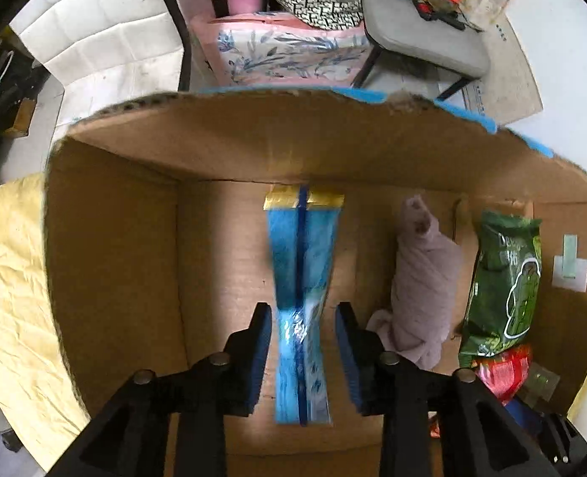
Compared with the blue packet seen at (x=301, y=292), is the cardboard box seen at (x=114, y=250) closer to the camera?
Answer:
Yes.
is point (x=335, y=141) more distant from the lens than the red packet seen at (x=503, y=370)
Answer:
No.
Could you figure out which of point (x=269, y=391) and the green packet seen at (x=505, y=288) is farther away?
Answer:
point (x=269, y=391)
